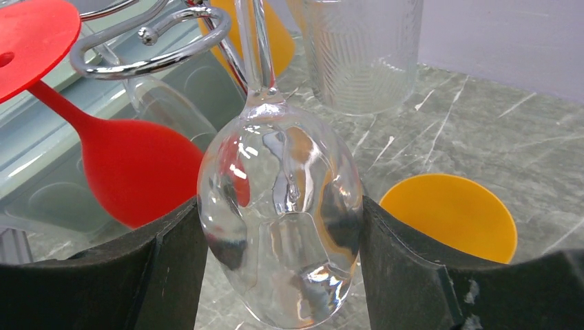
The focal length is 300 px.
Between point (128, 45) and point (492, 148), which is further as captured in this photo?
point (128, 45)

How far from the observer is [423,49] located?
49.8 centimetres

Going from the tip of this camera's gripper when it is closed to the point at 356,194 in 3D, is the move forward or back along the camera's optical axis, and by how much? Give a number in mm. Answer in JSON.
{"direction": "back", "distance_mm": 32}

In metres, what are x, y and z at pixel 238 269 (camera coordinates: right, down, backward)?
(-0.022, 0.040, -0.113)

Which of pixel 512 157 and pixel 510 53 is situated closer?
pixel 512 157

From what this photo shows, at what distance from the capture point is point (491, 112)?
0.42m

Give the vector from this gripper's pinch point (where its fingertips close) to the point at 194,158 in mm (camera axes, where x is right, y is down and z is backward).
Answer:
(-69, -22, -68)

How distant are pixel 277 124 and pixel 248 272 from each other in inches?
2.23

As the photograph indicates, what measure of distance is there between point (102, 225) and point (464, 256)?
58.2 centimetres

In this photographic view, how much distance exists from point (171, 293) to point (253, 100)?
0.07 metres

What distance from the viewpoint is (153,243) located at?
0.281 feet

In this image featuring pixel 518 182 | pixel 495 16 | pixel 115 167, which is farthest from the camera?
pixel 495 16

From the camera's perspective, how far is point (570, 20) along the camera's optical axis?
33.8cm

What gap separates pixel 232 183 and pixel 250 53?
0.04 meters

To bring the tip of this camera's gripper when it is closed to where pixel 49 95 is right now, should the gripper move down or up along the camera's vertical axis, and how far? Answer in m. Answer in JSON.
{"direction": "up", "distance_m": 0.053}

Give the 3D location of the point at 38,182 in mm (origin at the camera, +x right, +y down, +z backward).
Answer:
(-343, 25, -391)

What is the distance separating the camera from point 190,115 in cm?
34.0

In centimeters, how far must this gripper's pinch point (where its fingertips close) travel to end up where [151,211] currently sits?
10.9

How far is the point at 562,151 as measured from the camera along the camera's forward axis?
36.0 cm

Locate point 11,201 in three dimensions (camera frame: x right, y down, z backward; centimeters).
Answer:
(-37.2, 5.0, -38.5)

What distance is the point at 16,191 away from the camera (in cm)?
38.3

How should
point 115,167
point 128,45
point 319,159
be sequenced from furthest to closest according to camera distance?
1. point 128,45
2. point 115,167
3. point 319,159

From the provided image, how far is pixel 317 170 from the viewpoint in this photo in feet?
0.34

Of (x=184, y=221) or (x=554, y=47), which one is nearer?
(x=184, y=221)

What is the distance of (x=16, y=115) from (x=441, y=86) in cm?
61.8

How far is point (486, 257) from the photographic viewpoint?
198 millimetres
